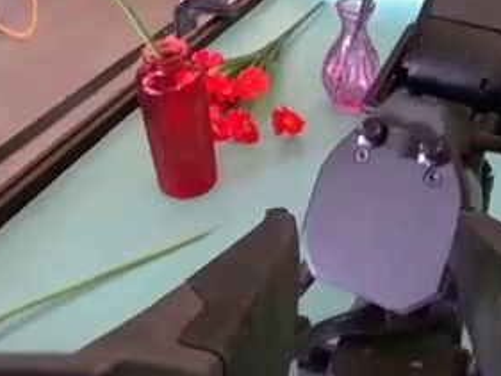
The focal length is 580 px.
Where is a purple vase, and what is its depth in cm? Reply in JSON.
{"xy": [352, 56], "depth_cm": 55.4}
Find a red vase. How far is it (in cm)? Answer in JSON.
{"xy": [170, 75], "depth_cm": 43.5}
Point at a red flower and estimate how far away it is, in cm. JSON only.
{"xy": [289, 125], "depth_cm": 53.9}
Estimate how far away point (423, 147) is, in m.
0.21
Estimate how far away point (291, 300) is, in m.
0.09
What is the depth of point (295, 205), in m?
0.49
